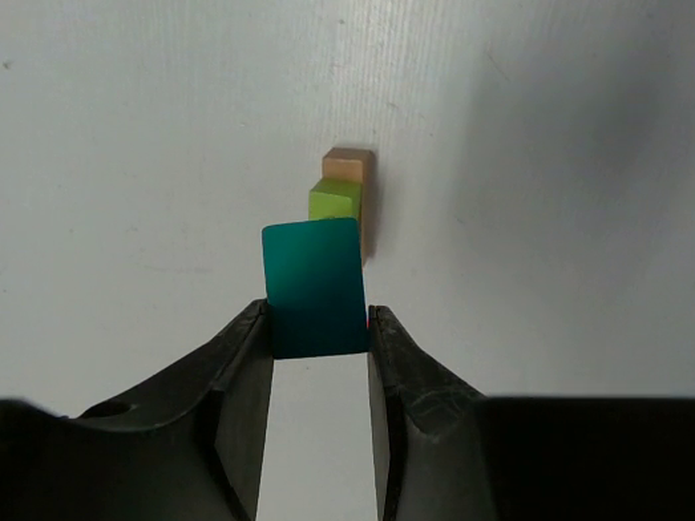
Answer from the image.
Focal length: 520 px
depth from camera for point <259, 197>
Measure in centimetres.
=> 35.6 cm
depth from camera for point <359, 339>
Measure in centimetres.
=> 14.2 cm
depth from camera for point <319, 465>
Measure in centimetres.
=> 46.2 cm
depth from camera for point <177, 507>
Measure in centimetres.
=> 6.5 cm
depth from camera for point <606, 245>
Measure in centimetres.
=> 31.6 cm
